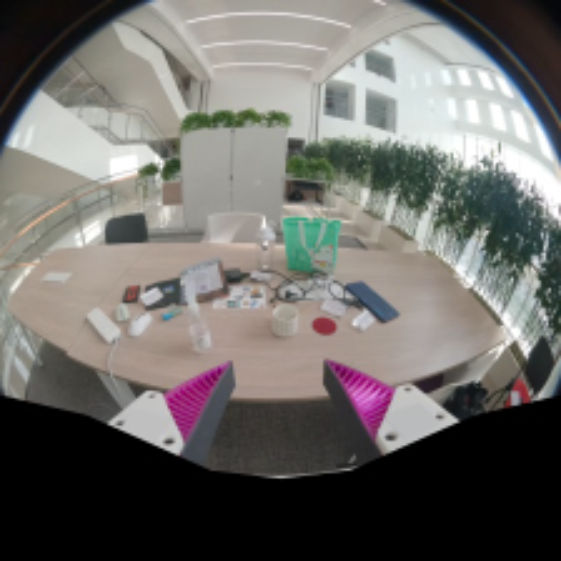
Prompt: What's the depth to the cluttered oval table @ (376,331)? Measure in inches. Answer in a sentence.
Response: The cluttered oval table @ (376,331) appears at a camera distance of 29.4 in.

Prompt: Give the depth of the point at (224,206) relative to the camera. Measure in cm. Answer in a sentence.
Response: Looking through the camera, the point at (224,206) is about 303.0 cm away.

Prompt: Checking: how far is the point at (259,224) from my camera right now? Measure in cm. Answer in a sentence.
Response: The camera is separated from the point at (259,224) by 139.1 cm.

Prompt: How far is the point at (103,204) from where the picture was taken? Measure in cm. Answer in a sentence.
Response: The point at (103,204) sits 302.0 cm from the camera.

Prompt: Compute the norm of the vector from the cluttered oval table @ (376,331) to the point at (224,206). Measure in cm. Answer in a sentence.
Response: Measured in 3D, the distance from the cluttered oval table @ (376,331) to the point at (224,206) is 287.6 cm.

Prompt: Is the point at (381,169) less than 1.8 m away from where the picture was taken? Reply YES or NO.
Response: NO.

